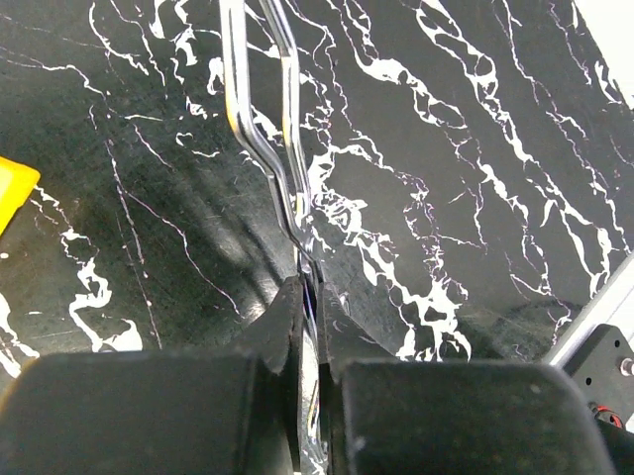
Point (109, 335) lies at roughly 19 centimetres from the camera.
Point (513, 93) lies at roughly 28 centimetres from the camera.
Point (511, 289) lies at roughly 27 centimetres from the camera.
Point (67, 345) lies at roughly 18 centimetres from the camera.
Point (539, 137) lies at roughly 28 centimetres from the camera.
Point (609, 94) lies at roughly 31 centimetres from the camera.
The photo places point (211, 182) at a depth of 21 centimetres.
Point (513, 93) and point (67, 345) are 32 centimetres apart.
